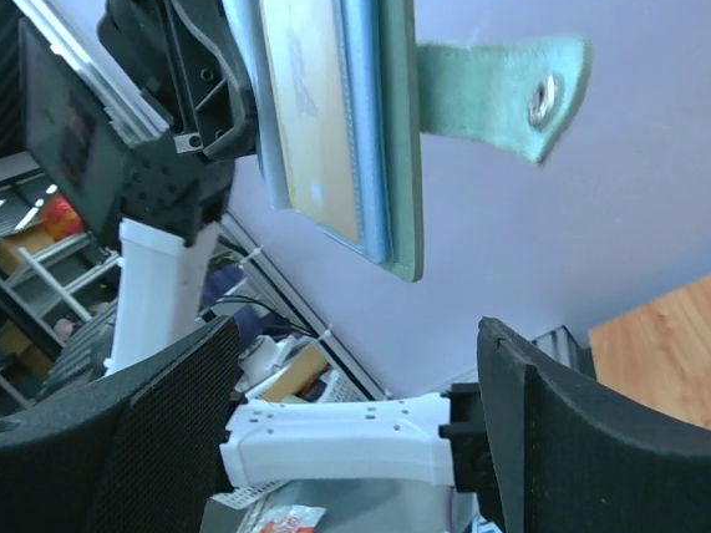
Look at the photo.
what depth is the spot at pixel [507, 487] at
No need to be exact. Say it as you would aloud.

eleven centimetres

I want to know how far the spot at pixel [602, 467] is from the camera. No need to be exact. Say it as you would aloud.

six centimetres

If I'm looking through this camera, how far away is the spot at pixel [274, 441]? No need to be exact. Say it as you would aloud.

forty-five centimetres

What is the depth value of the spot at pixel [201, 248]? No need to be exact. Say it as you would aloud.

forty-one centimetres

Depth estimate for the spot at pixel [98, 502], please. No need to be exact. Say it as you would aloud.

eight centimetres

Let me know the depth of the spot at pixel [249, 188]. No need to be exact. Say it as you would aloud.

seventy-five centimetres

